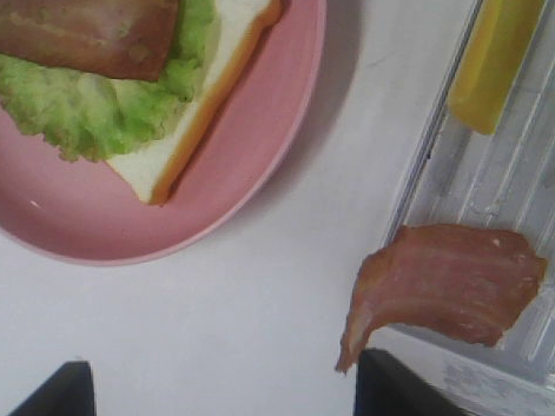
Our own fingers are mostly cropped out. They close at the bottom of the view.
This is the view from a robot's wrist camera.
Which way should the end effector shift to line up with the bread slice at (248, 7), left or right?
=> right
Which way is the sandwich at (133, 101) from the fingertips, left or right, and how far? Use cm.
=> 3.3 centimeters left
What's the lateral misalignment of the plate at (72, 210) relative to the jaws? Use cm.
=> 6.9 centimeters left
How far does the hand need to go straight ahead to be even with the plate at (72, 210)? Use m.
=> 0.185 meters
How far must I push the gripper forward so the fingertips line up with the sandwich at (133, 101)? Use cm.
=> 16.8 centimeters
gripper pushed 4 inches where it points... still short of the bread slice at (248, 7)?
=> yep
